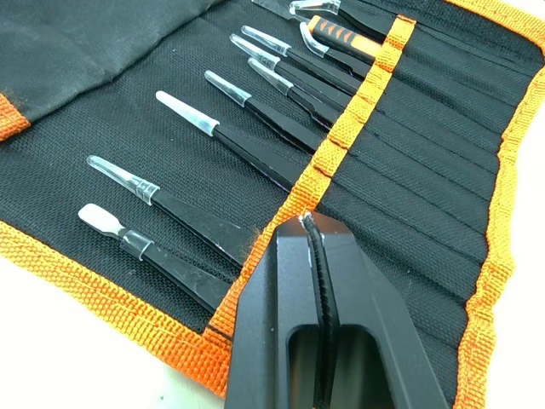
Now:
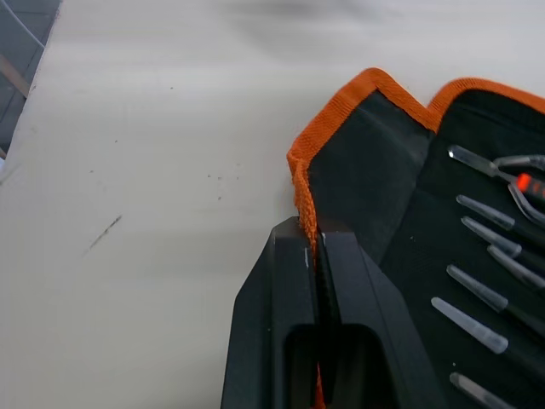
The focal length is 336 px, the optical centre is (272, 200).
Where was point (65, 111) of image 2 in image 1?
out of view
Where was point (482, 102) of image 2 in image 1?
out of view
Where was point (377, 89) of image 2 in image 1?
out of view
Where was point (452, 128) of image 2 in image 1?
out of view
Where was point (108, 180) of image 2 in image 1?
out of view
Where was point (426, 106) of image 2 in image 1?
out of view
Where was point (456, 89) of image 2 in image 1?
out of view
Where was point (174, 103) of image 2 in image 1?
out of view
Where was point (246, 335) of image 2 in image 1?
on the gripper
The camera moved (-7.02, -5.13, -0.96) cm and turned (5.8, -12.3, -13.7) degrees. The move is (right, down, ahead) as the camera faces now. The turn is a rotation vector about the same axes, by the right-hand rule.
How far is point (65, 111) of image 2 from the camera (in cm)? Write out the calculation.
Match in image 1: out of view, so can't triangulate
Depth by eye ≈ 16.3 cm
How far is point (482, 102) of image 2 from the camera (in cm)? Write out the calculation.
Match in image 1: out of view, so can't triangulate
Depth by eye ≈ 17.1 cm
